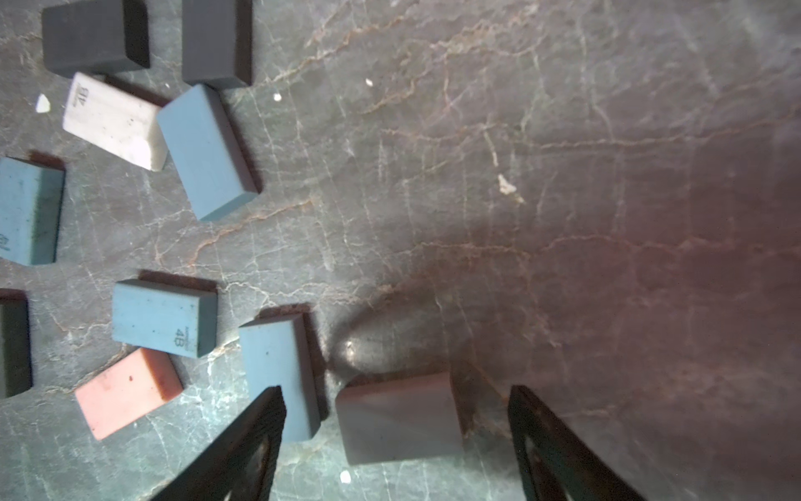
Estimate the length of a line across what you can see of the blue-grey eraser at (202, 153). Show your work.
Actual span ≈ 2.7 cm
Edges: (175, 165), (236, 140)
Span in pixels = √((236 − 175)² + (165 − 140)²) = 66 px
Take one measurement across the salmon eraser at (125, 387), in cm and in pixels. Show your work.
Actual span ≈ 2.5 cm
Edges: (113, 365), (142, 416)
Span in pixels = √((142 − 113)² + (416 − 365)²) = 59 px
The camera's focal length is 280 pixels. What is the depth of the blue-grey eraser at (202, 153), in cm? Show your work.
Distance = focal length × actual span / span in pixels = 280 × 2.7 / 66 = 11.5 cm
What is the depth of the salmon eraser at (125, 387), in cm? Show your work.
Distance = focal length × actual span / span in pixels = 280 × 2.5 / 59 = 11.9 cm
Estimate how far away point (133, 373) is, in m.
0.122
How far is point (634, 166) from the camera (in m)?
0.092
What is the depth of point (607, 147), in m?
0.093
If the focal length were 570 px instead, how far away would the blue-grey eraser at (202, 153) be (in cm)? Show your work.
Distance = focal length × actual span / span in pixels = 570 × 2.7 / 66 = 23.3 cm
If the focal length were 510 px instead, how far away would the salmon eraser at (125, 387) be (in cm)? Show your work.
Distance = focal length × actual span / span in pixels = 510 × 2.5 / 59 = 21.6 cm
